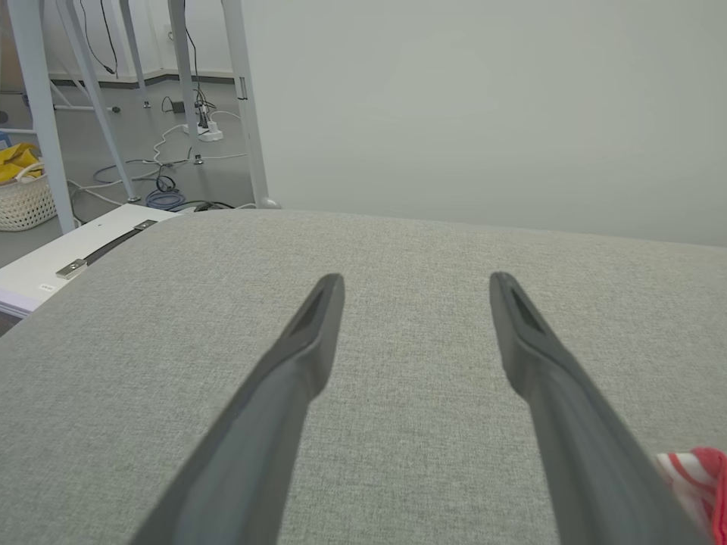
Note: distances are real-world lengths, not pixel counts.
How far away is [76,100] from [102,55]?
1.050ft

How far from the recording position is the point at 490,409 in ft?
0.711

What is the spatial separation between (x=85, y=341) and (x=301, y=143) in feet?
1.518

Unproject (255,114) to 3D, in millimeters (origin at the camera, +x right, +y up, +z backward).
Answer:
(-181, 266, -629)

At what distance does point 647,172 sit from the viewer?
545 millimetres

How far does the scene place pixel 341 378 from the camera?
239mm

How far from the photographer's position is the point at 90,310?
0.310m

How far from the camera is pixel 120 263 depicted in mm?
374

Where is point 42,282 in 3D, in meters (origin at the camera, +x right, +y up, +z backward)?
(-0.526, -0.016, -0.640)

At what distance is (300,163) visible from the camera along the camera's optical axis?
2.188 feet

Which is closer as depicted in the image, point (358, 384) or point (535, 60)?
point (358, 384)

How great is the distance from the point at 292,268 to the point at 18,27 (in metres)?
0.874

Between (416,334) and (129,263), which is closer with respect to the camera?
(416,334)

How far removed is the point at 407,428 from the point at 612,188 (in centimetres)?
58.0

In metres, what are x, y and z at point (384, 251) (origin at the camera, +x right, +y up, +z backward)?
(0.020, 0.021, -0.358)

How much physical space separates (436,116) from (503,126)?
0.106 metres

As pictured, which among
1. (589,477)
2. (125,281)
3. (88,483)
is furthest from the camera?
(125,281)

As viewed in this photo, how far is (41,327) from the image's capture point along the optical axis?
0.989 feet

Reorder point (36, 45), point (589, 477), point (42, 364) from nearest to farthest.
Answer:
point (589, 477) → point (42, 364) → point (36, 45)

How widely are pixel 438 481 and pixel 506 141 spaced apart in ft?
1.735

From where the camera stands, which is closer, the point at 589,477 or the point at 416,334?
the point at 589,477

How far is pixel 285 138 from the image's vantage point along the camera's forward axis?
0.643 meters

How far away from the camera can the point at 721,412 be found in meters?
0.206
